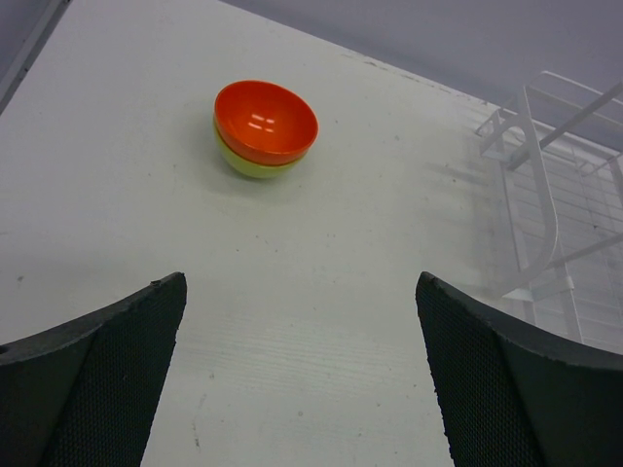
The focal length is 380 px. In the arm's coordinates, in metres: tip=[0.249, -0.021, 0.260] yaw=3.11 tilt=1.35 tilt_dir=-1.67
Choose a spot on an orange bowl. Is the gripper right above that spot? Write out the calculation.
Orange bowl: pixel (265, 122)
Spot straight below the gripper: (221, 382)
Gap right in the picture ≈ 0.010 m
Gap up in the picture ≈ 0.280 m
Picture right, in the arm's axes = (cos(yaw), sin(yaw)) = (cos(3.11), sin(3.11)) = (-1.000, 0.032)
Picture up, in the arm's axes = (-sin(yaw), cos(yaw)) = (-0.032, -1.000)
Move = gap right · picture right + gap up · picture up = 0.010 · (-1.000, 0.032) + 0.280 · (-0.032, -1.000) = (-0.019, -0.280) m
Target = tip + move = (0.249, -0.021) + (-0.019, -0.280) = (0.230, -0.301) m
Length of the move = √((-0.019)² + (-0.280)²) = 0.281 m
Lined up (within 0.02 m)? 0.281 ≥ 0.02, so no
